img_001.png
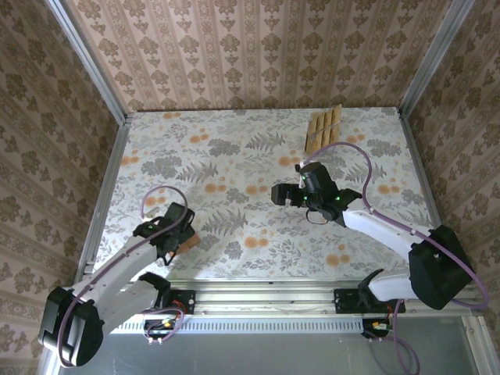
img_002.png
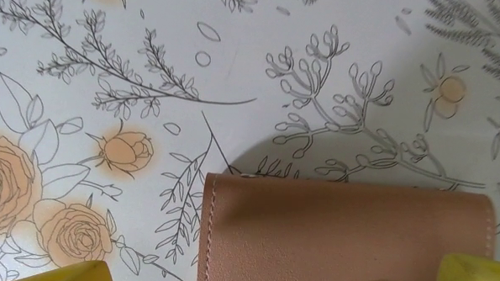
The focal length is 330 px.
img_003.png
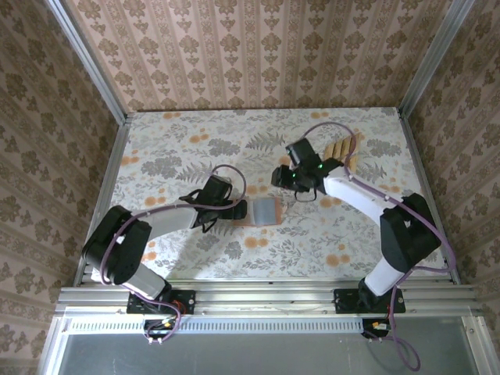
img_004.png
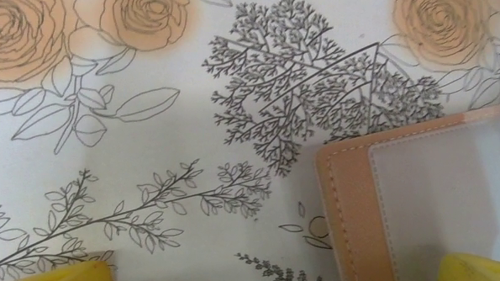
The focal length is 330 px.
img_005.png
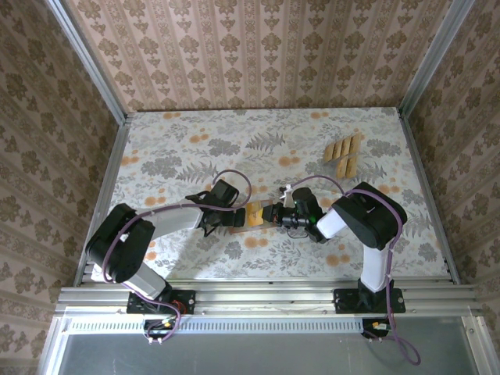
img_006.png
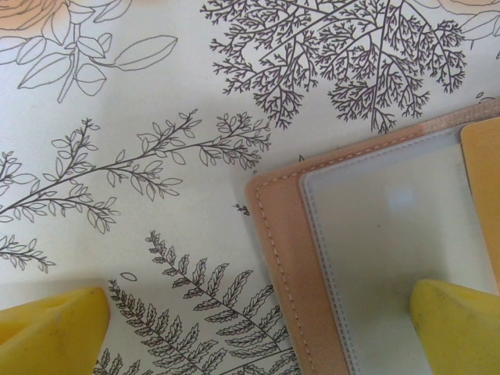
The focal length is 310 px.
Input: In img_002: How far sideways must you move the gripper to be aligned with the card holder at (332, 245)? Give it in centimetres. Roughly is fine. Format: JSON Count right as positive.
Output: {"right_cm": 2}
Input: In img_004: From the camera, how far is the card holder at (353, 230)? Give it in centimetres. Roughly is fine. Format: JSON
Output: {"value_cm": 10}
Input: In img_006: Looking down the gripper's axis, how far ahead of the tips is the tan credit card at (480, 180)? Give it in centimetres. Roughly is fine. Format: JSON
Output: {"value_cm": 2}
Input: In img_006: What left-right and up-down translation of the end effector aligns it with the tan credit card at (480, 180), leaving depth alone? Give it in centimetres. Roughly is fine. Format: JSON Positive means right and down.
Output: {"right_cm": 7, "down_cm": -3}
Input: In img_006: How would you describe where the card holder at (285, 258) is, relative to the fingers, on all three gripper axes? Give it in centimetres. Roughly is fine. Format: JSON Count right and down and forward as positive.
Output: {"right_cm": 1, "down_cm": -1, "forward_cm": 1}
